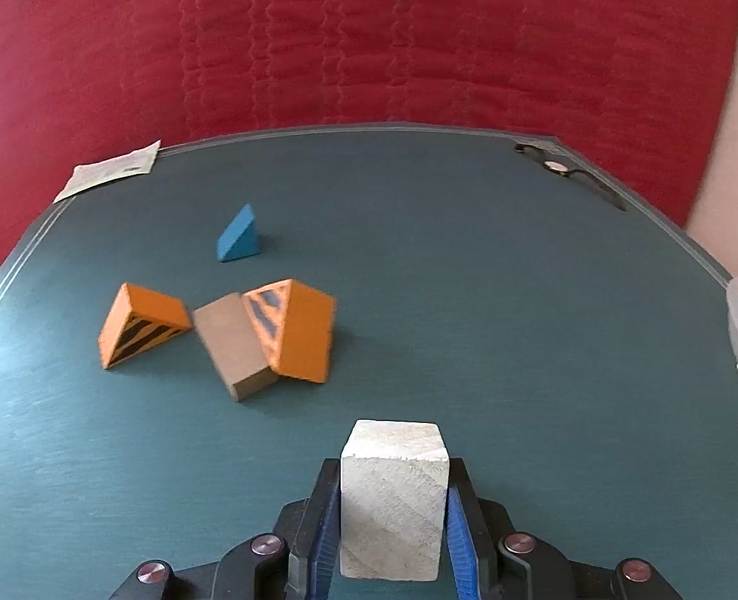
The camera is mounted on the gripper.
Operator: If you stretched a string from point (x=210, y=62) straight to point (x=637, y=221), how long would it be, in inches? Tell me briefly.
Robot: Approximately 23.0 inches.
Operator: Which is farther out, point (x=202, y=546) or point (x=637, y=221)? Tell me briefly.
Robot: Point (x=637, y=221), by depth.
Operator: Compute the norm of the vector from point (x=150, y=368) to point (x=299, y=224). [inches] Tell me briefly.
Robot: About 6.2 inches apart.
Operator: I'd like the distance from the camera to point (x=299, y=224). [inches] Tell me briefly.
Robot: It's about 11.6 inches away.
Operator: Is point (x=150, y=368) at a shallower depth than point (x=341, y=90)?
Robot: Yep
